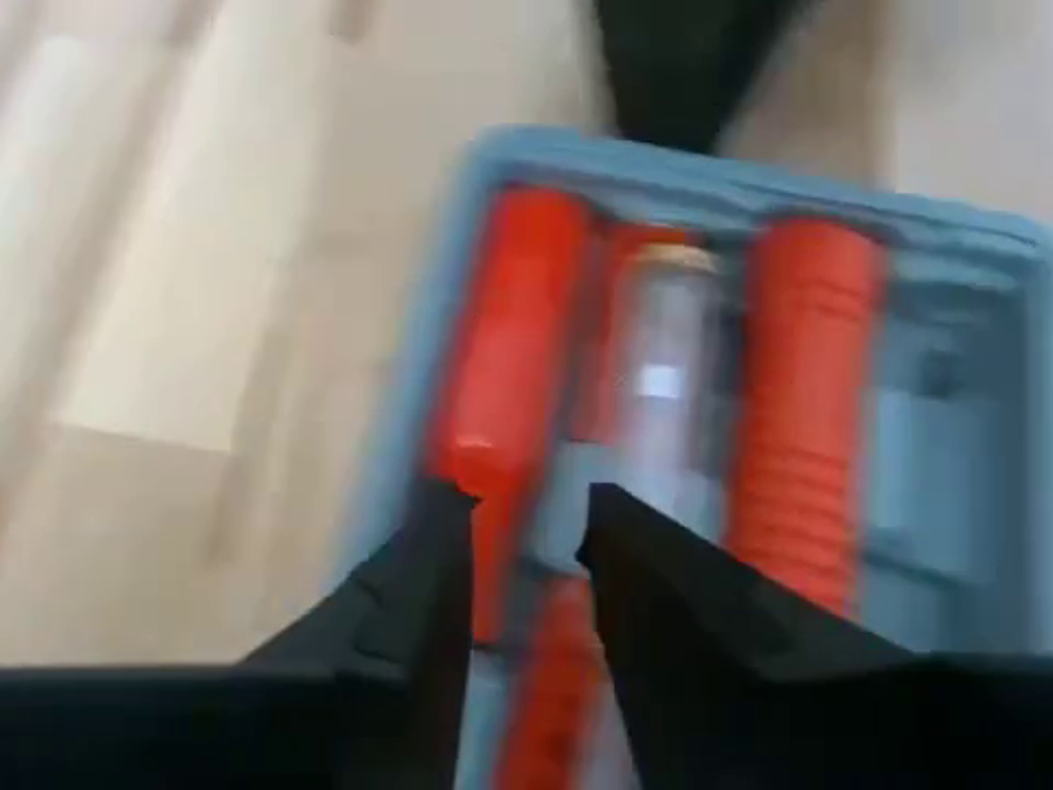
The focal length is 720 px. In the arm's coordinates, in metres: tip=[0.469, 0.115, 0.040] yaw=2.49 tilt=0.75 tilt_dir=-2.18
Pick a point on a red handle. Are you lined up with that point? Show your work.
Red handle: pixel (507, 330)
Going straight down, the gripper lands at: (536, 531)
Gap right in the image ≈ -0.004 m
Gap up in the image ≈ 0.033 m
Image right, in the arm's axes = (cos(yaw), sin(yaw)) = (cos(2.49), sin(2.49)) = (-0.795, 0.606)
Image up, in the arm's axes = (-sin(yaw), cos(yaw)) = (-0.606, -0.795)
Move = gap right * image right + gap up * image up = -0.004 * (-0.795, 0.606) + 0.033 * (-0.606, -0.795) = (-0.017, -0.029) m
Goal = tip + move = (0.469, 0.115) + (-0.017, -0.029) = (0.452, 0.086) m
Distance to move = sqrt((-0.017)^2 + (-0.029)^2) = 0.034 m
Lined up (within 0.02 m)? 0.034 >= 0.02, so no
